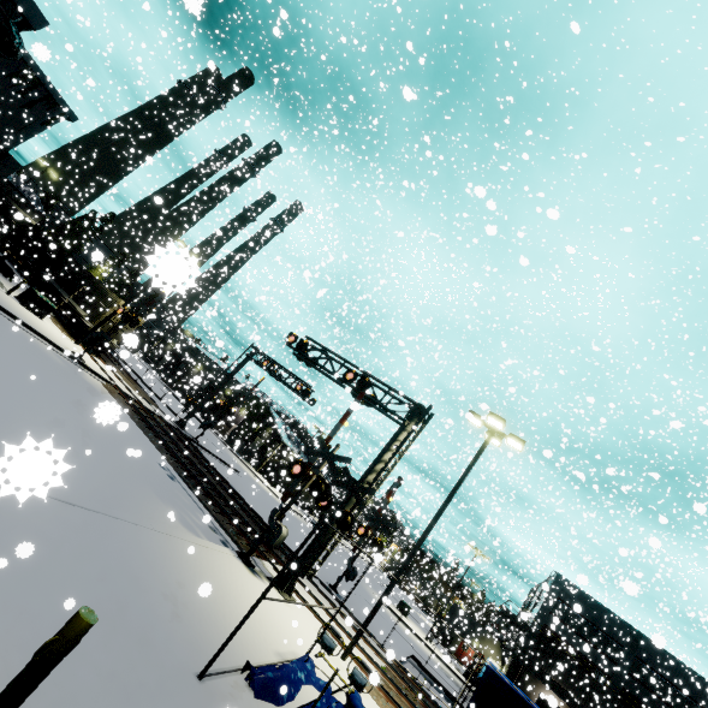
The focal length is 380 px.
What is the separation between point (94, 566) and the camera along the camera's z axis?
6.62 meters

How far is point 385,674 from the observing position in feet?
49.3

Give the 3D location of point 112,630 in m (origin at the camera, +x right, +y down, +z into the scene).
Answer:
(-3.49, 3.99, 5.67)

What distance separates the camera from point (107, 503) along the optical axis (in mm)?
9826

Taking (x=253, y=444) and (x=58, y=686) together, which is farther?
(x=253, y=444)

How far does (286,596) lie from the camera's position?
1381 centimetres

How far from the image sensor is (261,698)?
718 cm

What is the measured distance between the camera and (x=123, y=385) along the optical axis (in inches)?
1046

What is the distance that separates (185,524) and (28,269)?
114 feet

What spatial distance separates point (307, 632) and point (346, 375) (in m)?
9.58

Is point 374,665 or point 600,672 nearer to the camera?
point 374,665

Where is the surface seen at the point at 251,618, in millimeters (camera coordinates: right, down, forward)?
(-2598, 6708, 9969)

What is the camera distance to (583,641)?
4280 centimetres

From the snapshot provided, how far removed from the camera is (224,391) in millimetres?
32802

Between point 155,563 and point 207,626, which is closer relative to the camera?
point 207,626

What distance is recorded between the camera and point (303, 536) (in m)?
35.8

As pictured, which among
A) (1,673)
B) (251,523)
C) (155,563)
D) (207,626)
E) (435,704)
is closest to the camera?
(1,673)

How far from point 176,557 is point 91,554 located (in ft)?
10.0

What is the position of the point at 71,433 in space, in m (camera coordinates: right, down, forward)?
(-8.78, 2.45, 12.01)

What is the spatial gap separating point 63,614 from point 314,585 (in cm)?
1622

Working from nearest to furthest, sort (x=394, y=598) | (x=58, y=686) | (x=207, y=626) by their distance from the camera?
(x=58, y=686) → (x=207, y=626) → (x=394, y=598)

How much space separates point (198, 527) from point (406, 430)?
8697 millimetres

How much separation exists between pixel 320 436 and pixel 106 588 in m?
9.62
